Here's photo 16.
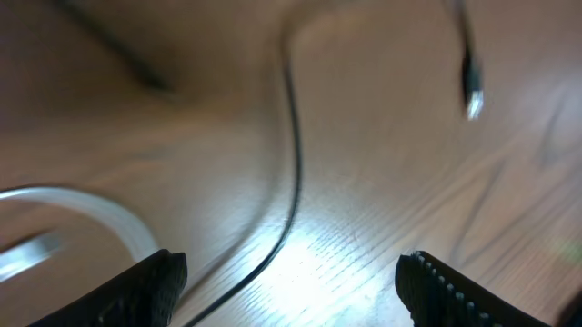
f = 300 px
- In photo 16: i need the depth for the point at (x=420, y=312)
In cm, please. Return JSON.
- {"result_cm": 8.8}
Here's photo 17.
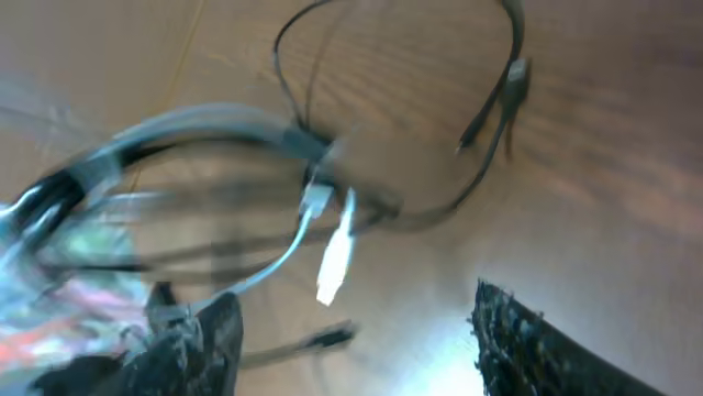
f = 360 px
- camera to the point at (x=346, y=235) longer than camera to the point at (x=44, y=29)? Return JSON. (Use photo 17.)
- {"result": false}
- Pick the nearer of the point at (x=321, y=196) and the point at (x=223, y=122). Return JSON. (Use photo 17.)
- {"result": "point at (x=321, y=196)"}
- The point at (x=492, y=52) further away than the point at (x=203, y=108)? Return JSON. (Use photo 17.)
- {"result": false}
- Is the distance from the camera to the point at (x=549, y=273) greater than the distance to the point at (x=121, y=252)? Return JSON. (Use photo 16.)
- {"result": true}
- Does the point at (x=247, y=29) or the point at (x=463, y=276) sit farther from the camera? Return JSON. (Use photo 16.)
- {"result": "point at (x=247, y=29)"}
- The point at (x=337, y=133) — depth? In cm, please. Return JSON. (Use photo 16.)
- {"result_cm": 22.1}
